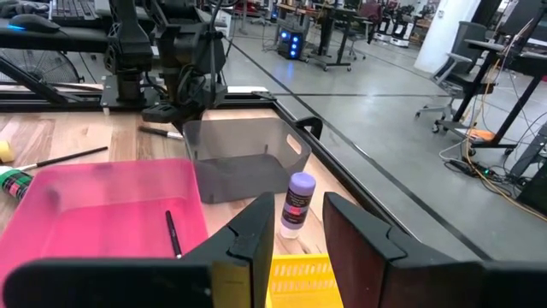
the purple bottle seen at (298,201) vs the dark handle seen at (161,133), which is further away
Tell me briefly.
The dark handle, I'd say.
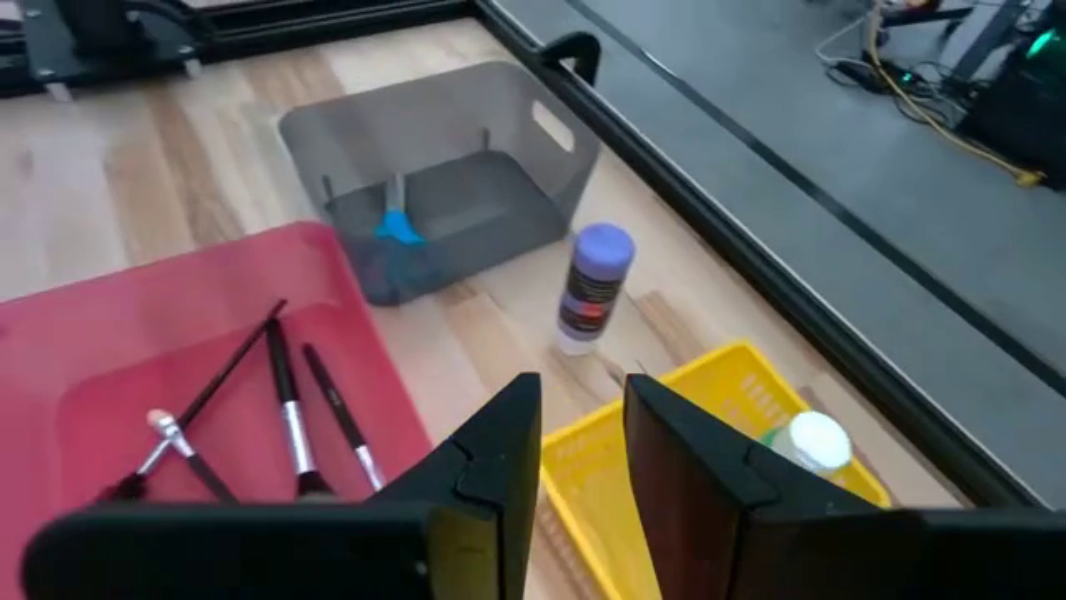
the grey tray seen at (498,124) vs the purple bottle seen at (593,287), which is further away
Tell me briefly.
The grey tray, I'd say.
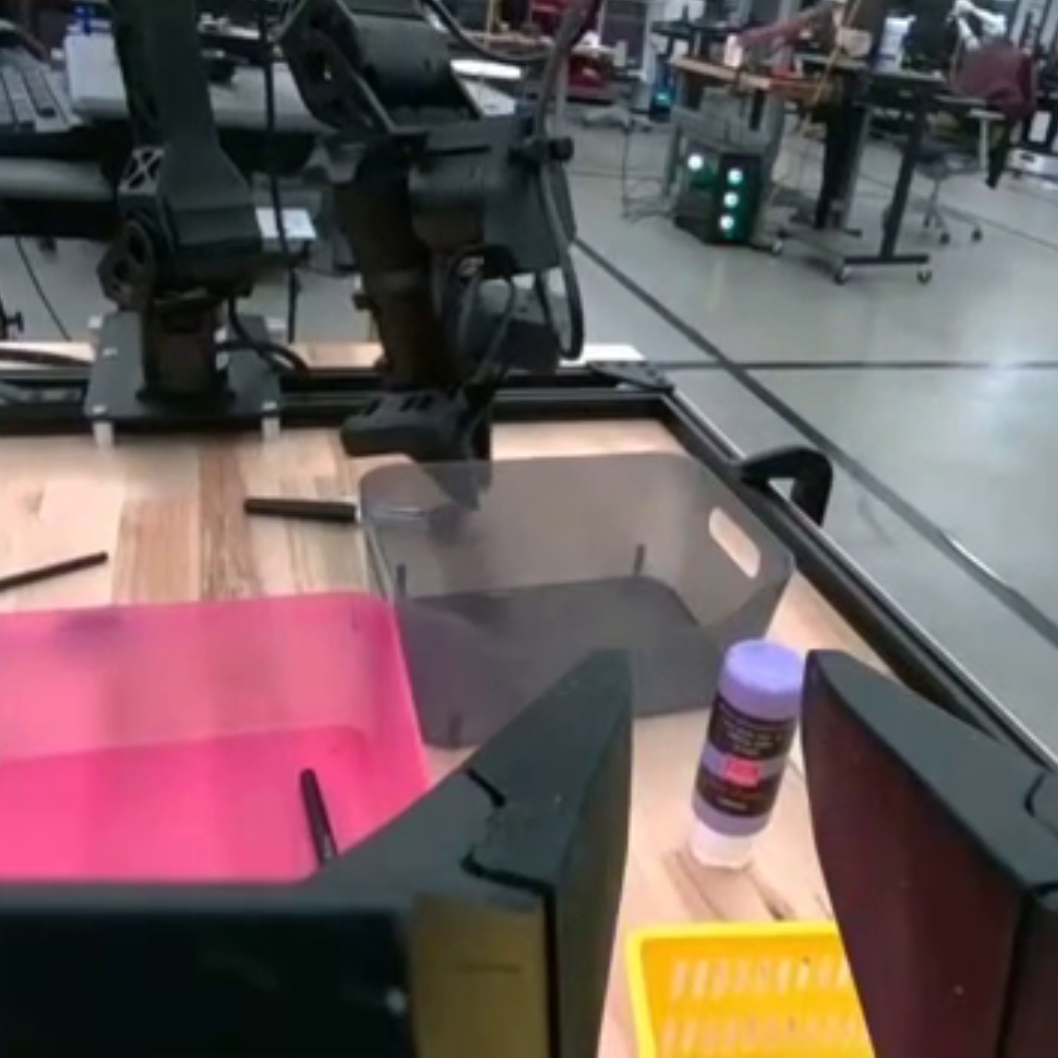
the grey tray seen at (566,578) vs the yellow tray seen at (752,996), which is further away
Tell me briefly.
The grey tray, I'd say.
